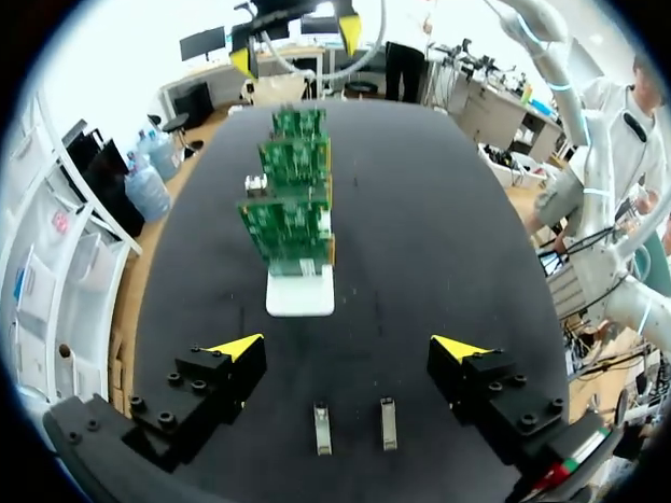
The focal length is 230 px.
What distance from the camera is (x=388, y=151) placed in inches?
16.84

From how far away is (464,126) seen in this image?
1.62 m

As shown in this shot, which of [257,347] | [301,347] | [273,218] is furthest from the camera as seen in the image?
[301,347]

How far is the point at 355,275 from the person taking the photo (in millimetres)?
283

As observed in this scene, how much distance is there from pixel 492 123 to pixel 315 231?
202.7 cm

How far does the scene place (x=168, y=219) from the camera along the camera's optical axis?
330 mm

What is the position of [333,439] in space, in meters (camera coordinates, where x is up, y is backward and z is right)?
(-0.199, -0.179, -0.005)

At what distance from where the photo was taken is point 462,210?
1.139 ft

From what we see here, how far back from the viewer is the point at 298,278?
0.896ft

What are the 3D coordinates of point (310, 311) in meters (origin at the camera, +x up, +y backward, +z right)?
(-0.069, -0.253, -0.029)

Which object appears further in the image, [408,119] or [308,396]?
[408,119]

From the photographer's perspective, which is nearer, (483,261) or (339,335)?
(339,335)

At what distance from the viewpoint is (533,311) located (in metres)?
0.25

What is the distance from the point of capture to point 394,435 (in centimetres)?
17.4

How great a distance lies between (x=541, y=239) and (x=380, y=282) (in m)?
1.75

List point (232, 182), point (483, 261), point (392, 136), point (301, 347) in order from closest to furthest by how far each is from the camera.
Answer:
point (301, 347) → point (483, 261) → point (232, 182) → point (392, 136)

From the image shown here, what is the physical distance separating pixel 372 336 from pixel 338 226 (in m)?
0.16

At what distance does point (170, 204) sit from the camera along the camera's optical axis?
1327 mm

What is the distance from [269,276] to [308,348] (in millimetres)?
99

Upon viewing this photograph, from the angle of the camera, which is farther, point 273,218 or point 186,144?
point 186,144

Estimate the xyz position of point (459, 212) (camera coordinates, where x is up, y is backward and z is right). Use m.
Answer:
(0.068, -0.344, 0.212)

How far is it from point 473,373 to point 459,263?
26.9 cm

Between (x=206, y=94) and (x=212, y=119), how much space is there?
391mm
